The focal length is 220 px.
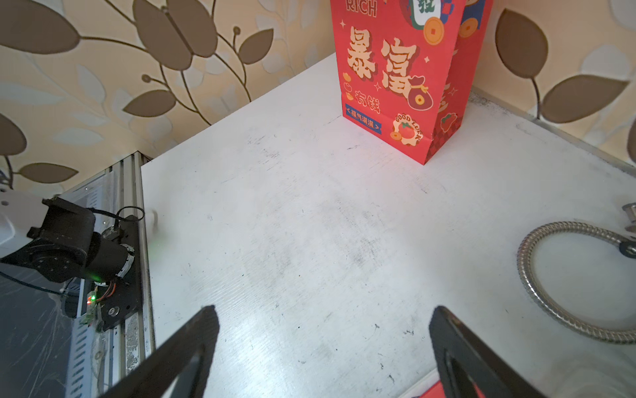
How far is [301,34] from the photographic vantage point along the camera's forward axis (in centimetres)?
62.3

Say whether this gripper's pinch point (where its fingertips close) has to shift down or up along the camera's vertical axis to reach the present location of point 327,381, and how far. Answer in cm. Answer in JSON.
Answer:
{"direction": "down", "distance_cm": 15.5}

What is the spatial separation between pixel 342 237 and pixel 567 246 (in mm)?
284

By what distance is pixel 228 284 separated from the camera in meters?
0.353

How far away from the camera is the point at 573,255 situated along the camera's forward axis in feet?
0.884

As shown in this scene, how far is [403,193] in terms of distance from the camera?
1.198ft

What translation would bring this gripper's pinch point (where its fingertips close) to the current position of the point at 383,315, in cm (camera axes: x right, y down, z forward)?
(7.6, 9.3, 19.0)

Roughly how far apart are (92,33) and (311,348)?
0.658 meters

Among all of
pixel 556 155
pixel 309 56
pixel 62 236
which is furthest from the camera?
pixel 309 56

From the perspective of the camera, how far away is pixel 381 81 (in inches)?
13.62

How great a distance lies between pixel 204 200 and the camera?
0.454 meters

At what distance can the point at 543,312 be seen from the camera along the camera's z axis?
9.92 inches

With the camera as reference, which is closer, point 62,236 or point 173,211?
point 62,236

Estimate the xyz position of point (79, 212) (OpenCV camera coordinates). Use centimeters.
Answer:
(-37.4, 2.6, 34.1)

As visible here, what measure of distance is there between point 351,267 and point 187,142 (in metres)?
0.507

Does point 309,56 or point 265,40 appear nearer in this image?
point 265,40

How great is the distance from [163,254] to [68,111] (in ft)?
1.244

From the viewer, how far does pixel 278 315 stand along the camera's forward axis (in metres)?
0.313

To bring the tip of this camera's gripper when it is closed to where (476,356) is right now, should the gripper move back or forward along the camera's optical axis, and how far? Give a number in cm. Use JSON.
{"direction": "back", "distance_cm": 2.6}

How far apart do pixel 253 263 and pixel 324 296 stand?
129 millimetres

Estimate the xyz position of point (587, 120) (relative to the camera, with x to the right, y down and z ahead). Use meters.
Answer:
(0.409, -0.107, 0.344)

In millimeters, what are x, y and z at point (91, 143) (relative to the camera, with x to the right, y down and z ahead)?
(-562, -116, 537)

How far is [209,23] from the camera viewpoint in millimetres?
509

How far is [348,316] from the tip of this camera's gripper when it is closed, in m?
0.224

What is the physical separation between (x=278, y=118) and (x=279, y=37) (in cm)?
23.1

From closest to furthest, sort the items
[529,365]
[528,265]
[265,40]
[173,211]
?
[529,365] → [528,265] → [173,211] → [265,40]
